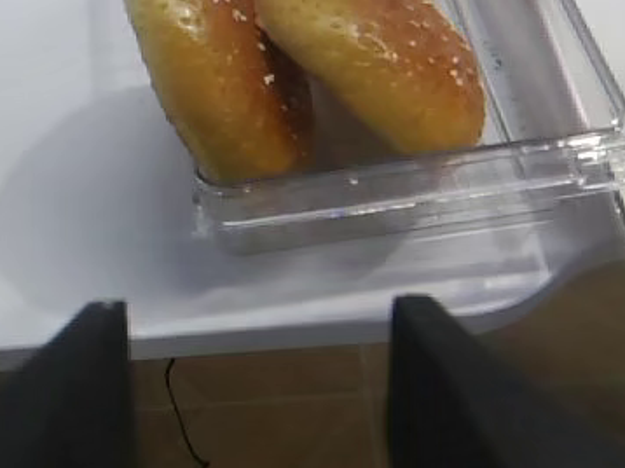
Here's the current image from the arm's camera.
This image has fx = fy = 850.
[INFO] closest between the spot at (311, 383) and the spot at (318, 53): The spot at (318, 53).
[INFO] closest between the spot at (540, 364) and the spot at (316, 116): The spot at (316, 116).
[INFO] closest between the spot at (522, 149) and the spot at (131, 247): The spot at (522, 149).
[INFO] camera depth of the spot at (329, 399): 111.5 cm.
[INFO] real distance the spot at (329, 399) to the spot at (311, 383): 3.0 cm.
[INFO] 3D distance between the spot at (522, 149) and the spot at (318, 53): 6.7 cm.
